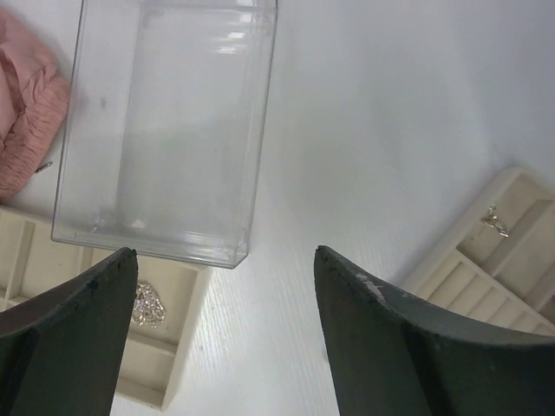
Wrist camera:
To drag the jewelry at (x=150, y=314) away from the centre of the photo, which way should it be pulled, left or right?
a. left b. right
a
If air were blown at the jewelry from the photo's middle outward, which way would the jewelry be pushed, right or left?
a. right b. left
b
